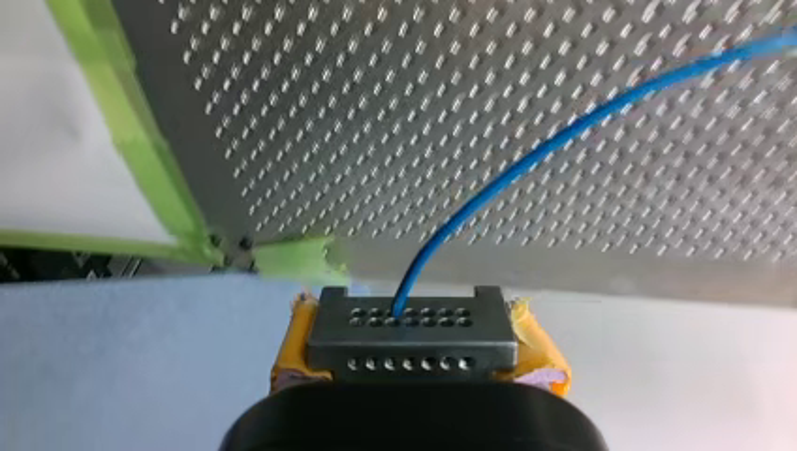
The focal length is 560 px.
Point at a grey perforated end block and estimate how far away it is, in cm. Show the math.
Pixel: (410, 329)
Opposite edges: (309, 333), (514, 333)
Span in the image = 514 - 309 = 205 px
Real span ≈ 4.0 cm
Distance from the camera = focal length * real span / span in the image = 560 * 4.0 / 205 = 10.9 cm
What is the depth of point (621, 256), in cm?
43.9
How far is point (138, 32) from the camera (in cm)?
35.1
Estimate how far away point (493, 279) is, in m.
0.49
